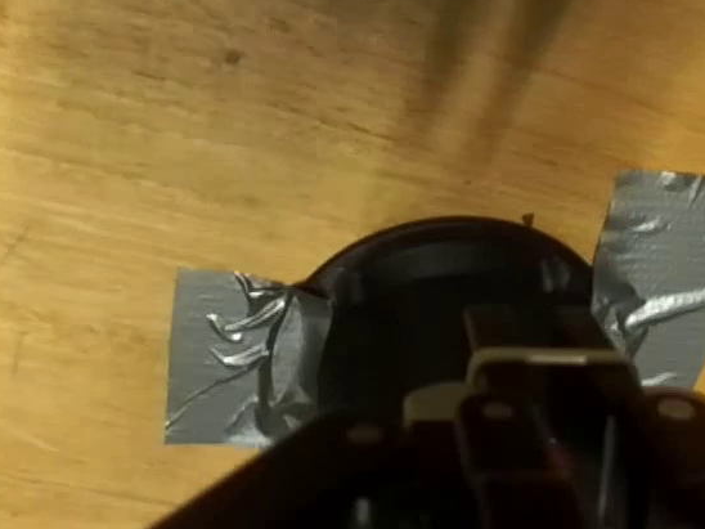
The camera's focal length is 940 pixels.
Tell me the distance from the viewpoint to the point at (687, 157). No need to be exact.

I'd estimate 25cm.

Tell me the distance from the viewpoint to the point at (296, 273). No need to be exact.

I'd estimate 27cm.

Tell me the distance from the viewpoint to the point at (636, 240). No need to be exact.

I'd estimate 27cm.

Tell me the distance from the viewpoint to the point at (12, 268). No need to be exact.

I'd estimate 26cm.

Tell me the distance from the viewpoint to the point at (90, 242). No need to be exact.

I'd estimate 26cm.

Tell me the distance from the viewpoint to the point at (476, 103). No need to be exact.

I'd estimate 24cm.

